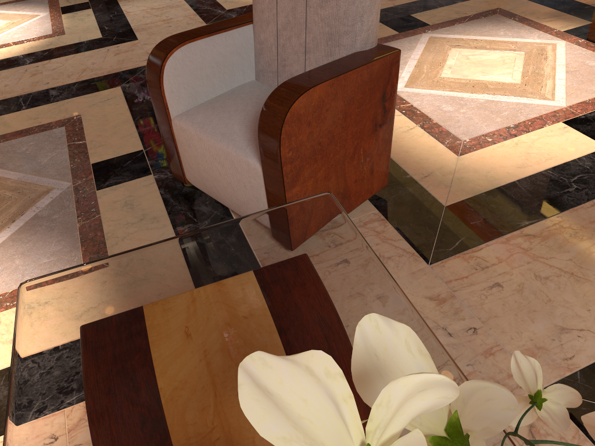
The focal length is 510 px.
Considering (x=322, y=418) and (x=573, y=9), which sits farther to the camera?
(x=573, y=9)

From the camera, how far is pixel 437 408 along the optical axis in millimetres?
311

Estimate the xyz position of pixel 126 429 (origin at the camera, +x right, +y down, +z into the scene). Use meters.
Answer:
(-0.27, 0.36, 0.81)

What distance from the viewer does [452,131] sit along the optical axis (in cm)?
234

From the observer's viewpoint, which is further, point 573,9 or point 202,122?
point 573,9

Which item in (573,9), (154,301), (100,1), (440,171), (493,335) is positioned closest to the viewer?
(154,301)

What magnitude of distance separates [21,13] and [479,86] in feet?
12.7

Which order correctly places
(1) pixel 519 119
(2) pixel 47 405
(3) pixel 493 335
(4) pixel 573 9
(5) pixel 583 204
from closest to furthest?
(2) pixel 47 405
(3) pixel 493 335
(5) pixel 583 204
(1) pixel 519 119
(4) pixel 573 9

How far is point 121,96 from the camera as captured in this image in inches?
115

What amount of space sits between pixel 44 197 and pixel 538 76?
2474 mm

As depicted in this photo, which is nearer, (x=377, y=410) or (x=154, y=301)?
(x=377, y=410)

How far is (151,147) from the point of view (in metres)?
2.46

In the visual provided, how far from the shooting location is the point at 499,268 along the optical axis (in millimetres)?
1663

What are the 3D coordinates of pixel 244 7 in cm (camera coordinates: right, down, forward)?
(-42, -152, 402)

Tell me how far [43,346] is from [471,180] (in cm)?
163

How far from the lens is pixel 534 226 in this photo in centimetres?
180

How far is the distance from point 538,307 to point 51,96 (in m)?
2.79

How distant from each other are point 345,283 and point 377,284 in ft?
0.20

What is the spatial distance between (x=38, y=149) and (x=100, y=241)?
899mm

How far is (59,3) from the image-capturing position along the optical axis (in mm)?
4570

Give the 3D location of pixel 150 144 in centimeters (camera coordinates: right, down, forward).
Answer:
(-71, -28, 248)

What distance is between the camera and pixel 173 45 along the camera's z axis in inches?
72.2

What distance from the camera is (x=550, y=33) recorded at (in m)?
3.11
